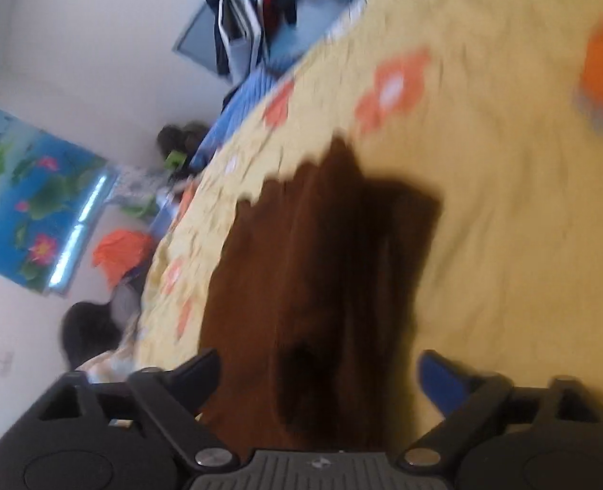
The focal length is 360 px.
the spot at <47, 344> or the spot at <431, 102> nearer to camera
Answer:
spot at <431, 102>
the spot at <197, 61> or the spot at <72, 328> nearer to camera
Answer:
spot at <72, 328>
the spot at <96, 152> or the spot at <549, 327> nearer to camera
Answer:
spot at <549, 327>
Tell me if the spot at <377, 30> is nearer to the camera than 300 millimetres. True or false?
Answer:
False.
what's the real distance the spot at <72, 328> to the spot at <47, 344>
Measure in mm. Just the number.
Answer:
1220
